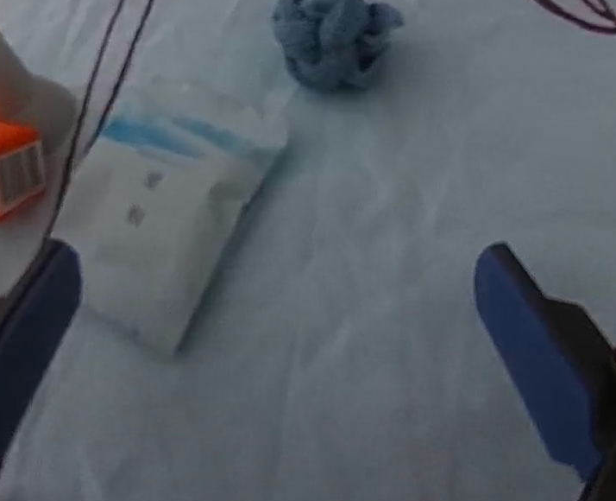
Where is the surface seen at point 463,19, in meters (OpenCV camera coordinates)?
(0.053, -0.073, 0.158)

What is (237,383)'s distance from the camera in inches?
5.10

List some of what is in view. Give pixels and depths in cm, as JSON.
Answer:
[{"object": "pale blue-and-white pouch", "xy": [171, 198], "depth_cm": 13.7}, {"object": "grey tube", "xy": [9, 77], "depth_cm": 14.2}]

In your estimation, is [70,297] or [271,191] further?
[271,191]

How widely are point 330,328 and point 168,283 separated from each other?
0.042 m

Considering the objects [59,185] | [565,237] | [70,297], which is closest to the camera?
[70,297]

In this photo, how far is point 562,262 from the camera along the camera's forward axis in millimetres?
128

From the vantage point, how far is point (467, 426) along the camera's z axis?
11.8 centimetres

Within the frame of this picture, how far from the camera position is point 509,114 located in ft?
0.474

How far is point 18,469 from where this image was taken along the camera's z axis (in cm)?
12.5

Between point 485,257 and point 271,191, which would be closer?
point 485,257

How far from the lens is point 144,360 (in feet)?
0.440

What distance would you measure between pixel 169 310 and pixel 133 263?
0.052 ft

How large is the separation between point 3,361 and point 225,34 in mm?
134

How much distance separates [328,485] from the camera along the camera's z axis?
11.8 centimetres

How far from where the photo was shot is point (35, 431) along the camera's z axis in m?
0.129

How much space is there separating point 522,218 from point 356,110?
0.058 meters

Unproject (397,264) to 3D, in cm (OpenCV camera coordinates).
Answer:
(2.3, 0.4, 13.5)
